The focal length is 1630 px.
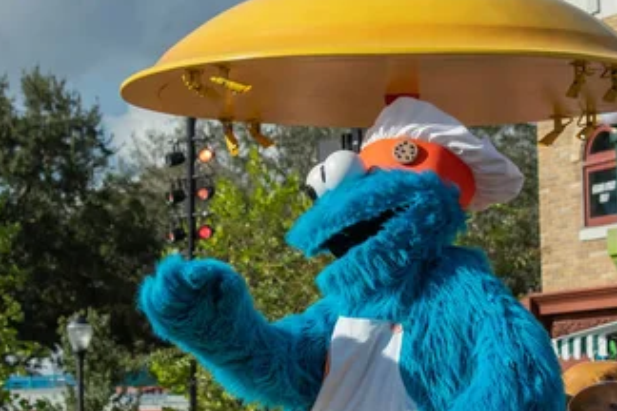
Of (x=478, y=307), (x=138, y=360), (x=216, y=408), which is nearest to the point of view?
(x=478, y=307)

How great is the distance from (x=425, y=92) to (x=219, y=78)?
101cm

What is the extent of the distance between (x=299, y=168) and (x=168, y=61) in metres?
37.0

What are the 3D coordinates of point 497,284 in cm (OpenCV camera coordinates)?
(49, 20, 418)

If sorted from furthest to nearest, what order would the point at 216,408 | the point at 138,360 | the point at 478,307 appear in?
the point at 138,360
the point at 216,408
the point at 478,307

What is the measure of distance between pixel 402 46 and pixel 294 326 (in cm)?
92

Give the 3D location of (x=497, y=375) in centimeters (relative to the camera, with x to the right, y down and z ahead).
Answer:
(45, 40, 386)

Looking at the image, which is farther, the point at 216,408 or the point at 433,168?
the point at 216,408

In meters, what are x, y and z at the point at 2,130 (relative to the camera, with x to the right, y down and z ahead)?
(-7.83, -1.93, 41.89)

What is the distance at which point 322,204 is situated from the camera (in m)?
4.28

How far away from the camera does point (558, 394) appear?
12.9ft

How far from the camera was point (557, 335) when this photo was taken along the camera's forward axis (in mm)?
18532

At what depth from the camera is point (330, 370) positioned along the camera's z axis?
4.31 metres

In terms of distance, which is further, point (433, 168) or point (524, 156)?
point (524, 156)

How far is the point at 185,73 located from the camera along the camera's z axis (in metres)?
4.60

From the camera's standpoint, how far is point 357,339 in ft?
14.0

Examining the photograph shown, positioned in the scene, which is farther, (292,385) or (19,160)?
(19,160)

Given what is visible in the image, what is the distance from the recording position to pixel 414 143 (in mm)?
4466

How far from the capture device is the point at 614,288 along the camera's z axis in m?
17.6

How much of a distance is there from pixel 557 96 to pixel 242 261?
21119 millimetres

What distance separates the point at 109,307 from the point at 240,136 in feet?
19.5

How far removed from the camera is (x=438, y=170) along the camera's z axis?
4.46 m

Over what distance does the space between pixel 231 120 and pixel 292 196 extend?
73.9 ft
